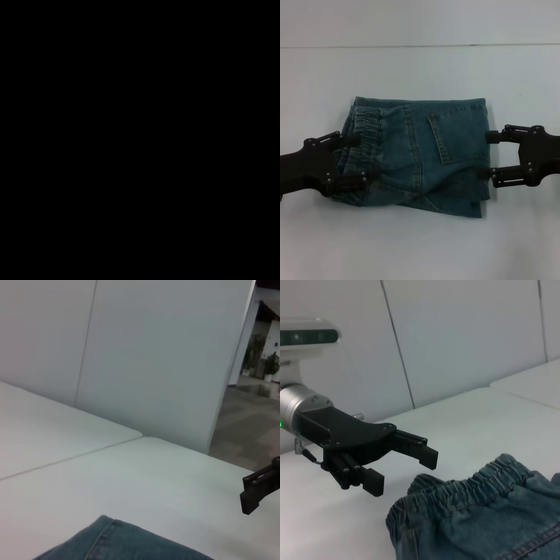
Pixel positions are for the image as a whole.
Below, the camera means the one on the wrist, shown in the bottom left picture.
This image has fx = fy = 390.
What is the distance between the camera and the denim near (120,549)?
a. 369 millimeters b. 79 millimeters c. 795 millimeters d. 171 millimeters
Answer: a
What's the depth to the spot at pixel (69,330)?
a. 1628 millimeters b. 2478 millimeters c. 1069 millimeters
Answer: c
Give me the depth of the spot at pixel (126,397).
a. 517 millimeters b. 131 millimeters c. 260 millimeters d. 1025 millimeters
Answer: d
Tell me: the spot at pixel (148,527) or the spot at pixel (132,353), which is nearer the camera?
a. the spot at pixel (148,527) b. the spot at pixel (132,353)
Answer: a
What distance is the spot at pixel (141,365) from the camera at?
a. 620 millimeters b. 997 millimeters c. 386 millimeters
Answer: b
What is the depth value of the spot at pixel (0,367)?
a. 1173 millimeters b. 674 millimeters
Answer: a
Determine the distance from the denim near (120,549) to the spot at pixel (69,330).
a. 810 millimeters b. 449 millimeters
Answer: a
